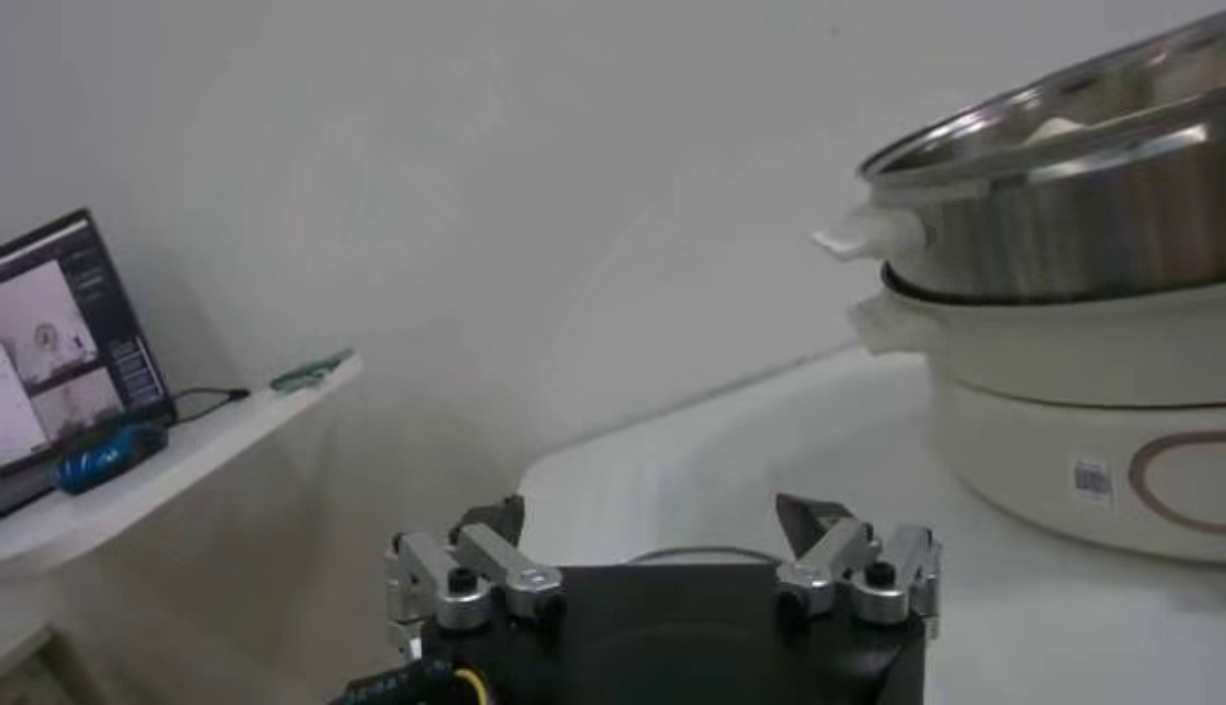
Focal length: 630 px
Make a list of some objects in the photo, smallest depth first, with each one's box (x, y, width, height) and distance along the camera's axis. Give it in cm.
- stainless steel steamer pot: [816, 13, 410, 292]; 24.6 cm
- white electric cooker: [814, 13, 412, 548]; 27.2 cm
- blue computer mouse: [52, 423, 117, 71]; 47.2 cm
- green object: [270, 349, 84, 46]; 58.3 cm
- laptop: [0, 209, 174, 306]; 71.0 cm

